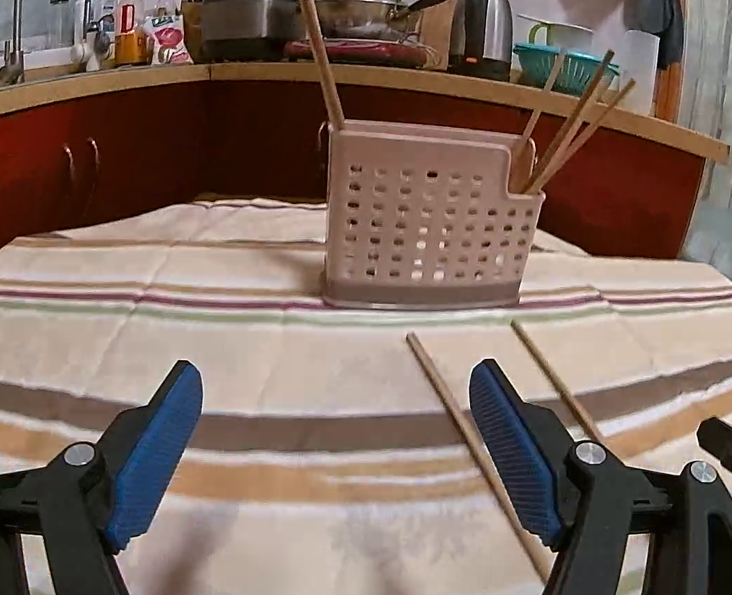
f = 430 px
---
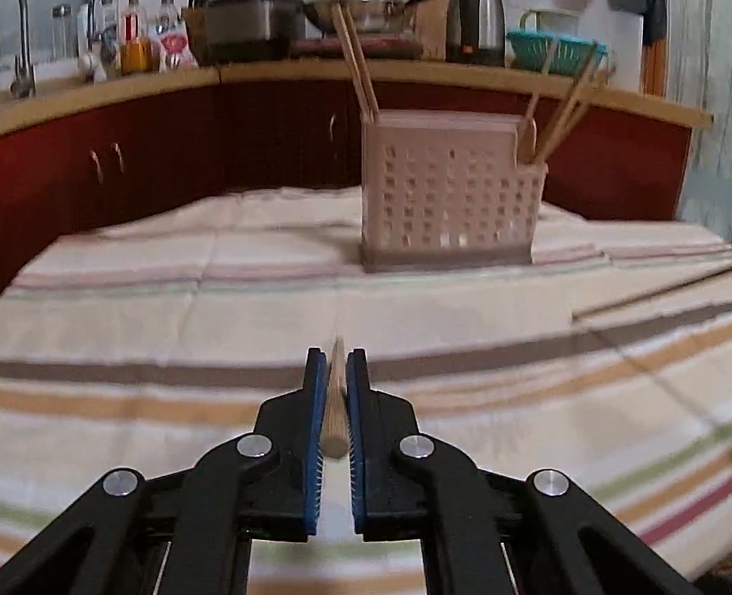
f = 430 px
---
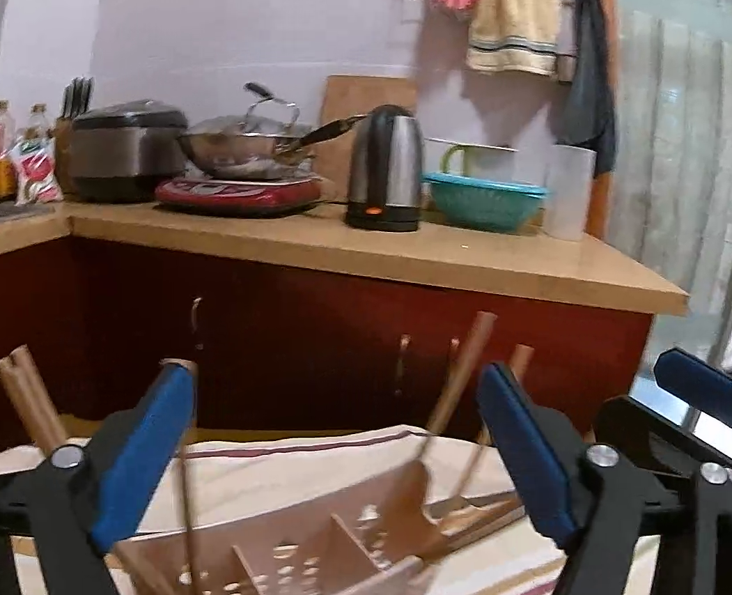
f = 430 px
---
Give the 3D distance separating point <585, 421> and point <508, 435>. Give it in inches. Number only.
26.5
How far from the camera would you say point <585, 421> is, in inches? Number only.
25.5
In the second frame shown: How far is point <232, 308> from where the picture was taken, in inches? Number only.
13.9
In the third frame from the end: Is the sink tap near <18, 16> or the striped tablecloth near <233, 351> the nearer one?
striped tablecloth
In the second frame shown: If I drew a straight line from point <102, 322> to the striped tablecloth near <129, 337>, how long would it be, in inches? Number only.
1.6
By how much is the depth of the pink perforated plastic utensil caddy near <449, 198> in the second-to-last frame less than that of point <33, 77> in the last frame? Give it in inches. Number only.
21.6
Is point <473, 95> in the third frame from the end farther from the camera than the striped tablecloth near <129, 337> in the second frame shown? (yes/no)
Yes
